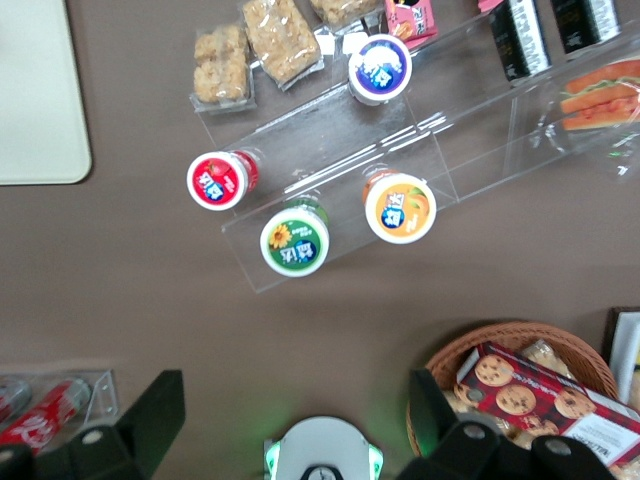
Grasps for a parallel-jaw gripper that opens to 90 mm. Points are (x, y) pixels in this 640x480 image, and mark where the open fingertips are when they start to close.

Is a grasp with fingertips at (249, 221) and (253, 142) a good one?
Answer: No

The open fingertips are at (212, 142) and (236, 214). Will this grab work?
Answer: Yes

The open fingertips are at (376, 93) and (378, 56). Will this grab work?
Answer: No

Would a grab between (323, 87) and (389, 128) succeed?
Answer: No

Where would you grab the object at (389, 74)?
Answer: [[342, 53], [409, 96]]

